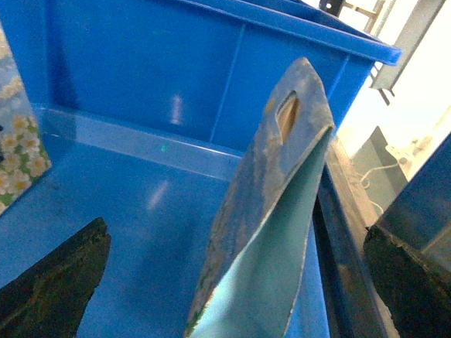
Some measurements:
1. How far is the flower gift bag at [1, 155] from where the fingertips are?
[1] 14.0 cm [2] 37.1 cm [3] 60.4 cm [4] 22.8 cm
[4] 22.8 cm
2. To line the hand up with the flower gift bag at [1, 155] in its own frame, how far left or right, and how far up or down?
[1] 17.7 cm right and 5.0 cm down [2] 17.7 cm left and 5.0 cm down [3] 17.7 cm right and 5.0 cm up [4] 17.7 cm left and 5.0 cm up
[2] 17.7 cm left and 5.0 cm down
